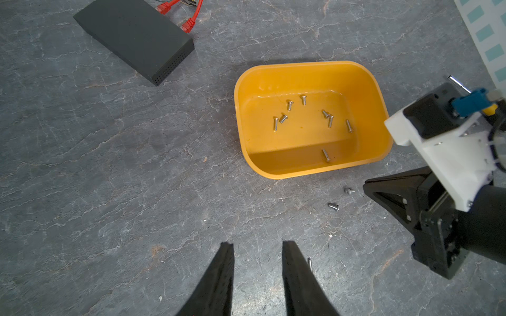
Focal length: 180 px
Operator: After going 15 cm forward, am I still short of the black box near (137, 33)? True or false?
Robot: True.
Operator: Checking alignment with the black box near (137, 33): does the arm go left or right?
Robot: Left.
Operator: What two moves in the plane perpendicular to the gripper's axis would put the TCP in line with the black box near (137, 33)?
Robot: 19.4 cm left and 12.2 cm up.
